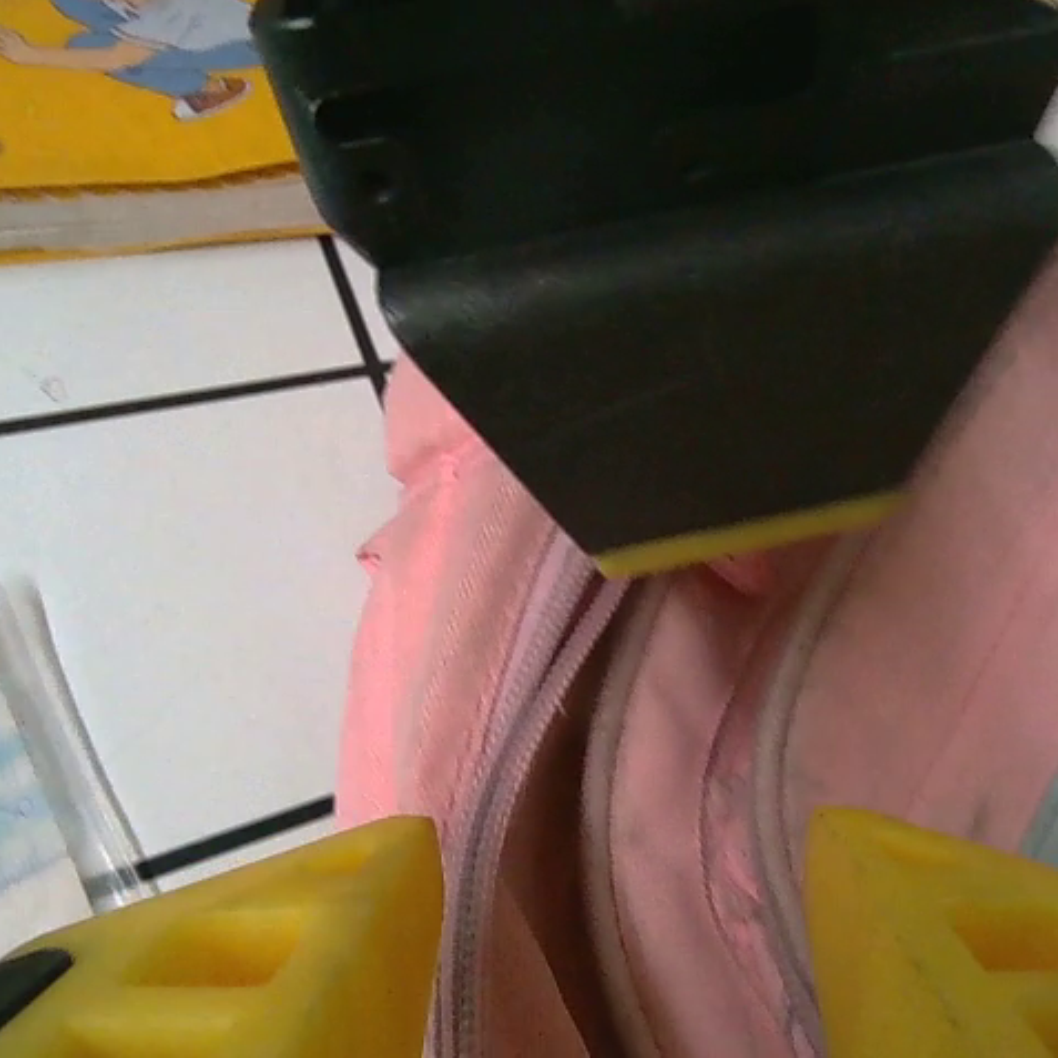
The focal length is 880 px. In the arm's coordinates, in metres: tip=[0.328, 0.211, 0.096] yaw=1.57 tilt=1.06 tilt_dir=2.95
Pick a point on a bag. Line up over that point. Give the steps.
Bag: pixel (637, 792)
Where the gripper would land: (476, 956)
Offset right in the image ≈ 0.017 m
Offset up in the image ≈ 0.020 m
Image right, in the arm's axes = (cos(yaw), sin(yaw)) = (cos(1.57), sin(1.57)) = (0.001, 1.000)
Image up, in the arm's axes = (-sin(yaw), cos(yaw)) = (-1.000, 0.001)
Move = offset right × image right + offset up × image up = 0.017 × (0.001, 1.000) + 0.020 × (-1.000, 0.001) = (-0.020, 0.017) m
Target = tip + move = (0.328, 0.211) + (-0.020, 0.017) = (0.308, 0.228) m
Distance to move = √((-0.020)² + 0.017²) = 0.026 m
Lined up before moving (within 0.02 m)? 0.026 ≥ 0.02, so no
